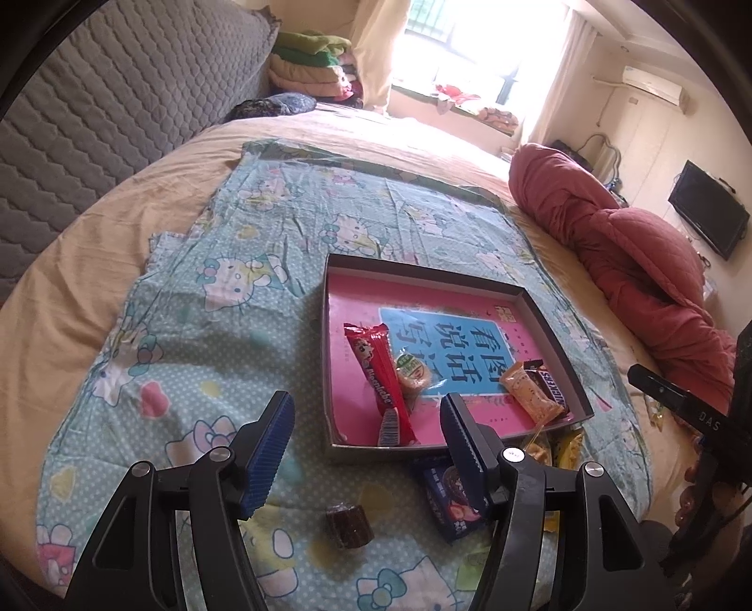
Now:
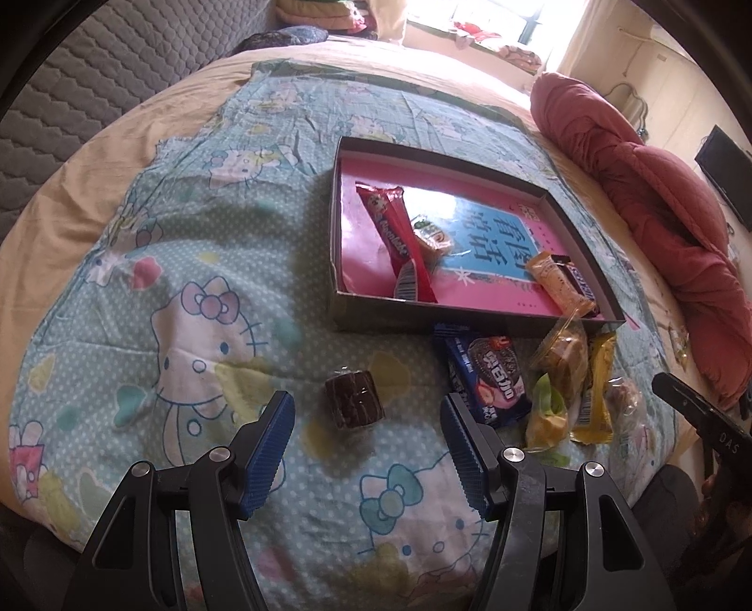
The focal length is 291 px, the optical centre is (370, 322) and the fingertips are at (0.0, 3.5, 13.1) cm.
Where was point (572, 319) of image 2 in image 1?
[540, 431]
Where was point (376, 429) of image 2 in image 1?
[367, 544]
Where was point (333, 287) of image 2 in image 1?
[328, 438]
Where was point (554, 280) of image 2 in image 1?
[525, 391]
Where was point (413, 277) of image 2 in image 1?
[396, 423]
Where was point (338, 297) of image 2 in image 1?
[332, 447]
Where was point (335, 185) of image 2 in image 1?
[324, 315]
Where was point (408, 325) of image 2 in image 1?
[391, 460]
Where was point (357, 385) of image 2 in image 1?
[352, 518]
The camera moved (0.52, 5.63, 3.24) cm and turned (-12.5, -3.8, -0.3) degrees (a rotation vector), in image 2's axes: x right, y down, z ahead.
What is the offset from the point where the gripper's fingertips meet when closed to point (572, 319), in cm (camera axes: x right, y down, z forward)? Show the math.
Match in image 1: (540, 431)
Lens distortion: too large to triangulate
Depth ≈ 18.6 cm
Right of the camera ≈ 15.7 cm
Down from the camera ≈ -0.2 cm
Offset = (right, down, depth) - fingertips = (15.7, -0.2, 18.6) - (0.0, 3.5, 13.1) = (15.7, -3.7, 5.5) cm
Between the fingers? no
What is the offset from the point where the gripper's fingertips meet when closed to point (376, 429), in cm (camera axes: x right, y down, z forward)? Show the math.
Match in image 1: (367, 544)
Lens distortion: too large to triangulate
Depth ≈ 15.6 cm
Right of the camera ≈ 0.4 cm
Down from the camera ≈ 6.1 cm
Offset = (right, down, depth) - fingertips = (0.4, 6.1, 15.6) - (0.0, 3.5, 13.1) = (0.4, 2.6, 2.5) cm
Between the fingers? no
